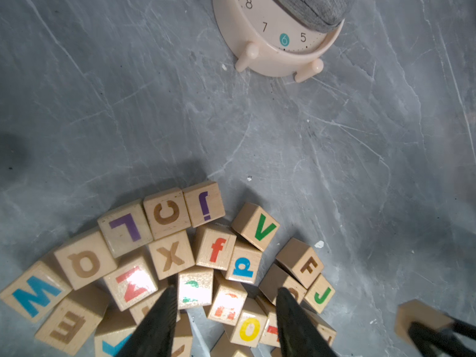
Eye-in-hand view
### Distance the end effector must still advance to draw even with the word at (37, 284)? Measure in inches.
1.1in.

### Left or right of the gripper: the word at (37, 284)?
Left for the word at (37, 284).

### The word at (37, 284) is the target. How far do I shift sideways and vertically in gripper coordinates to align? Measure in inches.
It's 4.9in to the left and 1.1in down.

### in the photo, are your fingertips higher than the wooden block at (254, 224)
No.

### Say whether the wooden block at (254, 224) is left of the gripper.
No.

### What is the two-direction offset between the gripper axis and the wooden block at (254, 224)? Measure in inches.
Move 0.9in to the right and 1.0in down.

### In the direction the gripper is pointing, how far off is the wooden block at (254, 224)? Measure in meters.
0.083m in the pointing direction.

